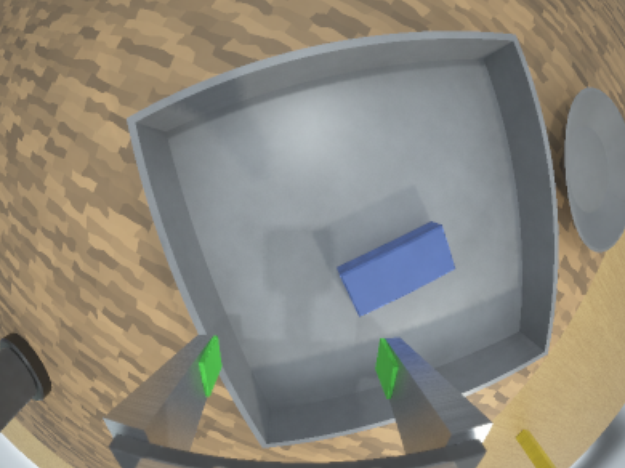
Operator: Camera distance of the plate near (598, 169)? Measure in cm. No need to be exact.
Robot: About 16cm.
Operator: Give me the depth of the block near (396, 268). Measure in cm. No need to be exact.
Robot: About 16cm.
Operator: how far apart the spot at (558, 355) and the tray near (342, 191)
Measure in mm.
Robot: About 1889mm.
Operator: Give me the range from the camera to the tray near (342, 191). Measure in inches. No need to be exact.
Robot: About 6in.
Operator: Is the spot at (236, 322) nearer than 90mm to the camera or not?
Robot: No.
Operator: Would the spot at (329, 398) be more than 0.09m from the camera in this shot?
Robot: Yes.
